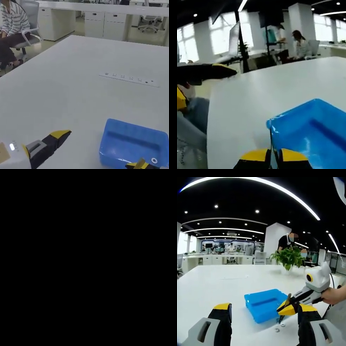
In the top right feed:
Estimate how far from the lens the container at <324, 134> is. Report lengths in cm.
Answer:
about 17.1 cm
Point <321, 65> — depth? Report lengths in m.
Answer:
about 0.664 m
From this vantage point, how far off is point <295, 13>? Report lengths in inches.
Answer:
about 131.2 in
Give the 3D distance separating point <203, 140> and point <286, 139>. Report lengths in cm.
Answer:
about 19.0 cm
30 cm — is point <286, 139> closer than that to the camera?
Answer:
yes
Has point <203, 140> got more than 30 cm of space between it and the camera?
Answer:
no
